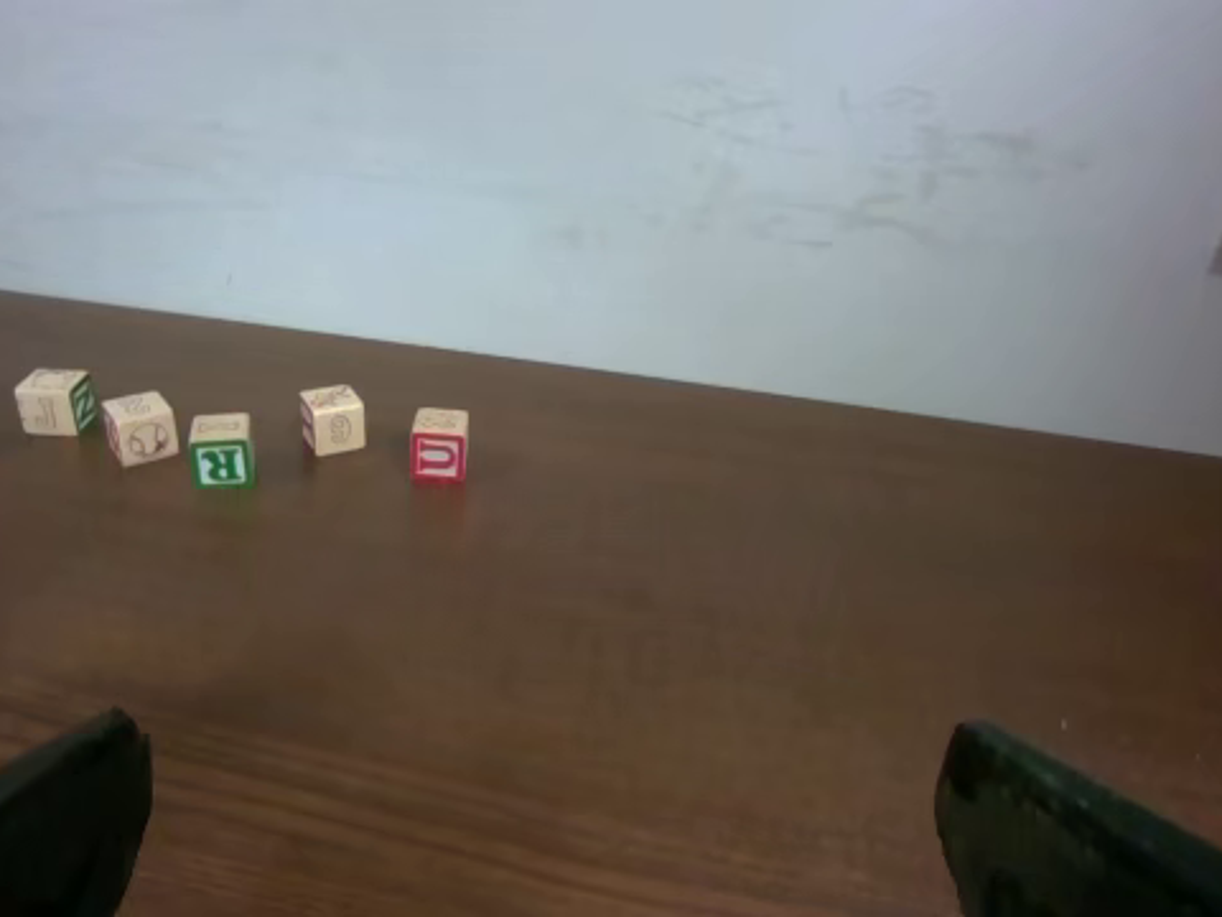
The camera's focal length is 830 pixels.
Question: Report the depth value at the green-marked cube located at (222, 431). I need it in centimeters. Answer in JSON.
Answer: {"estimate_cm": 44.5}

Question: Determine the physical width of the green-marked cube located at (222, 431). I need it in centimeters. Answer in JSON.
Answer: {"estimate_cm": 3.3}

